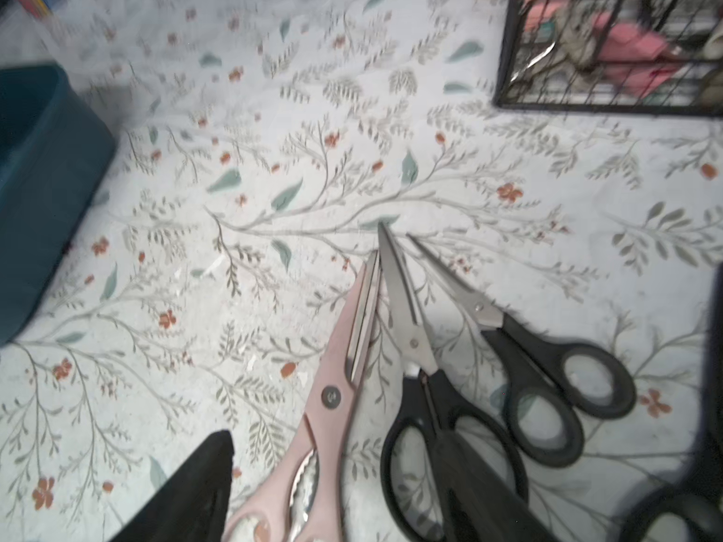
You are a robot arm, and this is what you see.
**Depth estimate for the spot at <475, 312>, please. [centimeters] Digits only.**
19.3

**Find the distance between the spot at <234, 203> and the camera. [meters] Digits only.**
0.254

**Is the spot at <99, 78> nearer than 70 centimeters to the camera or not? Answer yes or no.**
yes

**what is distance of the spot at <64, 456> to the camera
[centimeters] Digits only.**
20.0

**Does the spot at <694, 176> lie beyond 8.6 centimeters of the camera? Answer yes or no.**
yes

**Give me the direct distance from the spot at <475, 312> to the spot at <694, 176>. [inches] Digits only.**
6.0

